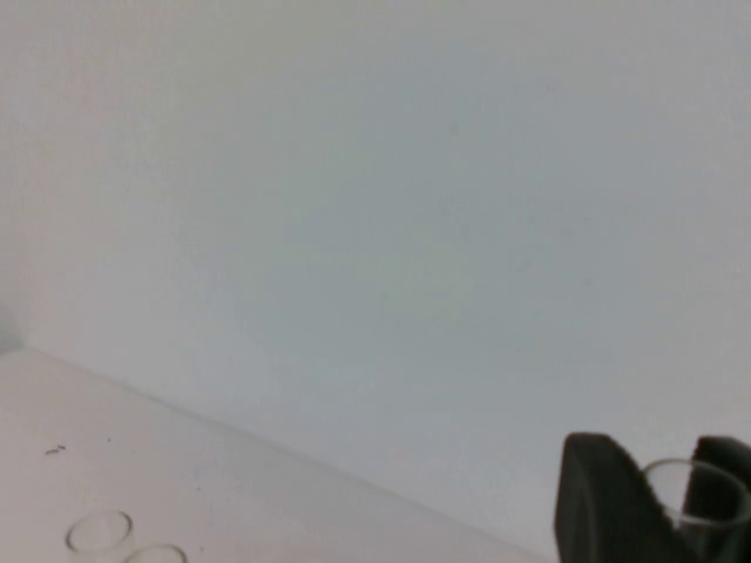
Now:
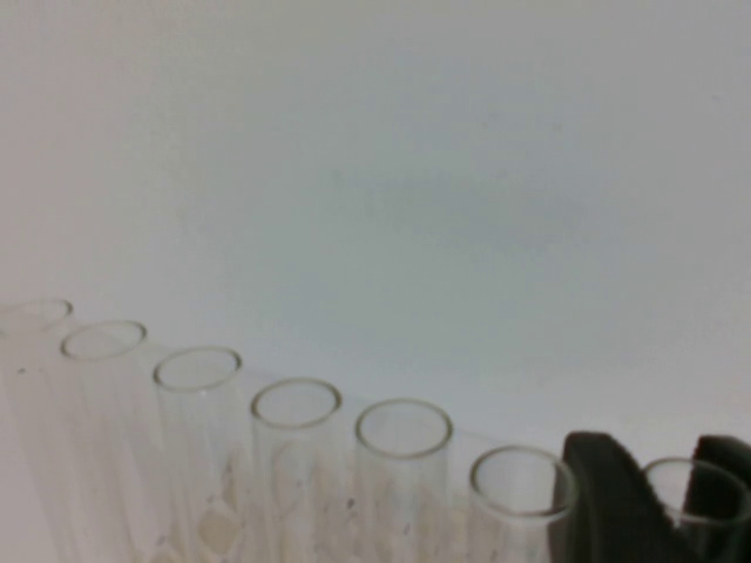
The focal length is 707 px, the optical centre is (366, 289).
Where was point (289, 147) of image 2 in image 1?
[350, 277]
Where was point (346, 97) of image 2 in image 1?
[403, 242]
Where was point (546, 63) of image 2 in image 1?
[584, 234]
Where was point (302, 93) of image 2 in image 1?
[364, 234]
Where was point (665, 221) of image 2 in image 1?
[695, 383]
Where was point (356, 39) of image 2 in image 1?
[413, 195]
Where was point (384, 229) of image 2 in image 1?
[432, 357]
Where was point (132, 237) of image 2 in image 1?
[209, 337]
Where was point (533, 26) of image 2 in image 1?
[573, 201]
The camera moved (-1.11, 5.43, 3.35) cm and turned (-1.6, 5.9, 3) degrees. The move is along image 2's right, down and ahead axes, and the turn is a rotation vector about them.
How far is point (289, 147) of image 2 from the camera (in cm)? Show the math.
In image 1: (350, 277)
Lens distortion: small
Without the rotation = (350, 277) rotated by (1.6, -5.9, -3) degrees = (276, 260)
Shift in y = 260 − 147 = 113 px
Pixels from centre = 260 − 289 = -29 px
Depth = (focal length × move down − pixels from centre × move ahead) ÷ shift = (707 × 5.43 − (-29) × 3.35) ÷ 113 = (3839.01 − (-97.15)) ÷ 113 = 3936.16 ÷ 113 = 34.8 cm
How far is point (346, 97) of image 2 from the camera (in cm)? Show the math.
In image 1: (403, 242)
Lens distortion: small
Without the rotation = (403, 242) rotated by (1.6, -5.9, -3) degrees = (327, 222)
Shift in y = 222 − 97 = 125 px
Pixels from centre = 222 − 289 = -67 px
Depth = (focal length × move down − pixels from centre × move ahead) ÷ shift = (707 × 5.43 − (-67) × 3.35) ÷ 125 = (3839.01 − (-224.45)) ÷ 125 = 4063.46 ÷ 125 = 32.5 cm
